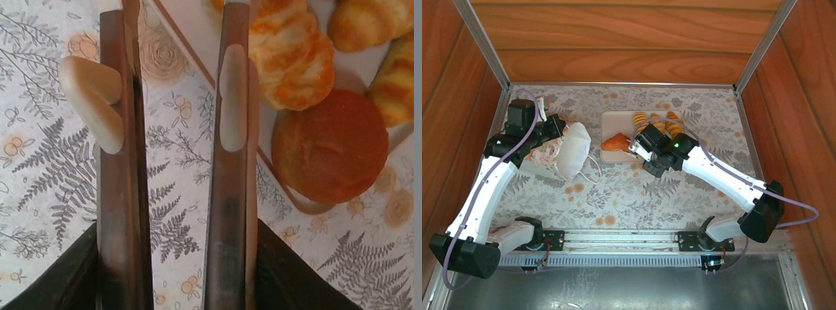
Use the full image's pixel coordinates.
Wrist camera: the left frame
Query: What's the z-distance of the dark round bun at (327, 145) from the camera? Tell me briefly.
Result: 24.9 centimetres, roughly.
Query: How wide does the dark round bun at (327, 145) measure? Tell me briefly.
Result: Best guess: 9.0 centimetres.
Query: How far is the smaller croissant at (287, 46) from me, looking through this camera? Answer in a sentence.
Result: It's about 22.4 centimetres away.
